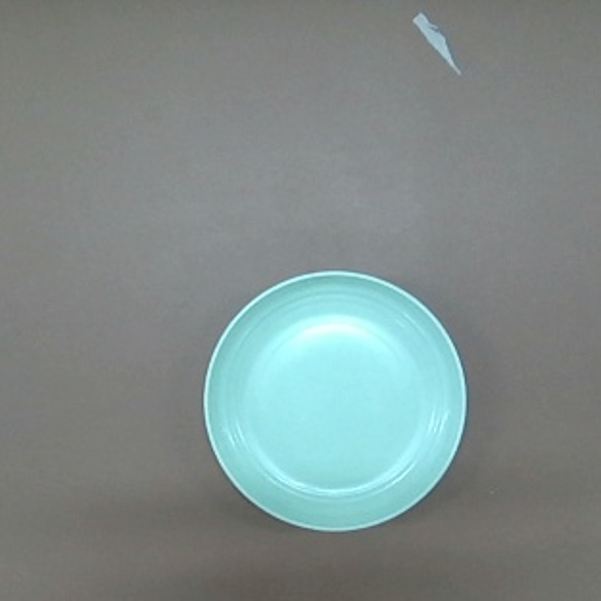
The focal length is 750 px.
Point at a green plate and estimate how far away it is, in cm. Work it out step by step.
Pixel: (336, 390)
Endpoints: (243, 309), (426, 492)
Size in pixels = sqrt((426 - 243)^2 + (492 - 309)^2) = 259 px
Actual size ≈ 19.6 cm
Distance from the camera = focal length * actual size / size in pixels = 750 * 19.6 / 259 = 56.8 cm
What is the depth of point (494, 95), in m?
0.56
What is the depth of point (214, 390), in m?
0.56
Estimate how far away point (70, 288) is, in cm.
58.1
